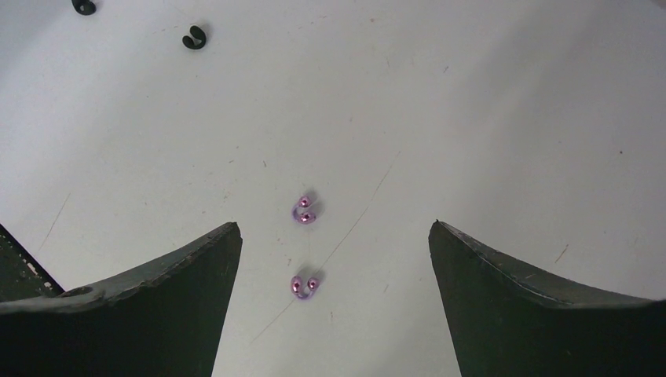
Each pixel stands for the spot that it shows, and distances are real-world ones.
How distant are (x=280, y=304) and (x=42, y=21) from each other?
434 mm

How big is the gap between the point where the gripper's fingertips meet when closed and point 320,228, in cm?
21.6

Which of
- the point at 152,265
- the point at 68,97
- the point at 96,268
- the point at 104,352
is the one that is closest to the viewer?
the point at 104,352

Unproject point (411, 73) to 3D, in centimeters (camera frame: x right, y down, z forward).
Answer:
(8.8, -13.4, 38.9)

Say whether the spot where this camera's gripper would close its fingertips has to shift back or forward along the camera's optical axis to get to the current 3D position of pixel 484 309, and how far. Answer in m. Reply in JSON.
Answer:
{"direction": "back", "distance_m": 0.055}

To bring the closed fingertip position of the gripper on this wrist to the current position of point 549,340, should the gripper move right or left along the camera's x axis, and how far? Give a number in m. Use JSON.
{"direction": "right", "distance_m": 0.043}

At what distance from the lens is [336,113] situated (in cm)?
38.2

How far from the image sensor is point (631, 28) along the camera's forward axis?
0.399 meters

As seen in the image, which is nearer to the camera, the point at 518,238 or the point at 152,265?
the point at 152,265

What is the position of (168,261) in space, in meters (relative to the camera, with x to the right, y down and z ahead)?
(-0.048, 0.021, 0.097)

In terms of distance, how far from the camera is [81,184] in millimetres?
370

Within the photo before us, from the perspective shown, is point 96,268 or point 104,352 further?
point 96,268

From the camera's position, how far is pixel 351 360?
1.130 ft

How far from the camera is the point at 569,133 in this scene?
0.379 meters

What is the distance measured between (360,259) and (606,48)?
382mm

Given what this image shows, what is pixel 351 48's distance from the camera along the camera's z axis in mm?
394

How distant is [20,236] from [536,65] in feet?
1.996

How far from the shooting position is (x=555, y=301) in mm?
65

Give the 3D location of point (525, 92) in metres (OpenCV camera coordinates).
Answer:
(0.219, -0.112, 0.386)

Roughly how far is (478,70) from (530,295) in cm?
37.7

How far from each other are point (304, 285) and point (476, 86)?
0.296 meters

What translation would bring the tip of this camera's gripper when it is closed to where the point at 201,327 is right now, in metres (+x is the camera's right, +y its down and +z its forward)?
(-0.042, 0.026, -0.044)

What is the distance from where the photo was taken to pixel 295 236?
362 mm

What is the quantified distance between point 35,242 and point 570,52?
0.640 m

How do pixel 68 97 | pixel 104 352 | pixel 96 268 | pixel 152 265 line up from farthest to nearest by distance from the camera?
pixel 68 97
pixel 96 268
pixel 152 265
pixel 104 352

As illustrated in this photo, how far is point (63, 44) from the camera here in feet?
1.292

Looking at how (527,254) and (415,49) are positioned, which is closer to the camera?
(527,254)
